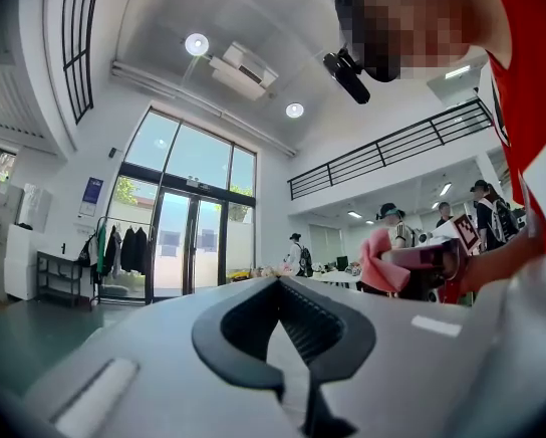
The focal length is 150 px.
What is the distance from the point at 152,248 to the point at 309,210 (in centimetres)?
428.9

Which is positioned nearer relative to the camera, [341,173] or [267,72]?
[267,72]

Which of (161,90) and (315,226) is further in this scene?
(315,226)

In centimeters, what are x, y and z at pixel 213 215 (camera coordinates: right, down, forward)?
(-146.9, -7.3, 360.9)

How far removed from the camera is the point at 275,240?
4557mm

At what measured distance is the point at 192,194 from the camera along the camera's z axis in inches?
130.24

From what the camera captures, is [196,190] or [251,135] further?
[251,135]

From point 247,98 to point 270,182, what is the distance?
2.924 meters

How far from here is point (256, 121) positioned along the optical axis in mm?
4620

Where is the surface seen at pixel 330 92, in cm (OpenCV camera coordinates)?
(197.5, -431.2, 398.3)

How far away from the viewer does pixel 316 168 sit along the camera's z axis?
15.221 feet

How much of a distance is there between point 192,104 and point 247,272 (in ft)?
15.559

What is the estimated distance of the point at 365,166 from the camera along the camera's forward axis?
3521 millimetres

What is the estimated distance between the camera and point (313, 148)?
16.061 ft

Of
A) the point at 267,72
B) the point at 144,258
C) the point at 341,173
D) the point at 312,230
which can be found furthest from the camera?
the point at 312,230

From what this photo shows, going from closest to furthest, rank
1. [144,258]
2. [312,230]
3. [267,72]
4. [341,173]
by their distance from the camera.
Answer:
[144,258]
[267,72]
[341,173]
[312,230]

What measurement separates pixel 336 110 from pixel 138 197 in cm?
620.3

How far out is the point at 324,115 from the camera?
454.0 centimetres

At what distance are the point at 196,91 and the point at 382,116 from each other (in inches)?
211.33

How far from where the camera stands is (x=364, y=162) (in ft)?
11.736

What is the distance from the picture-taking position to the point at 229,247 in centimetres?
379.0

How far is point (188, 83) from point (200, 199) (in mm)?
3359

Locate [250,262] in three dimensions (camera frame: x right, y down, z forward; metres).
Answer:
(-0.622, 1.207, 4.115)
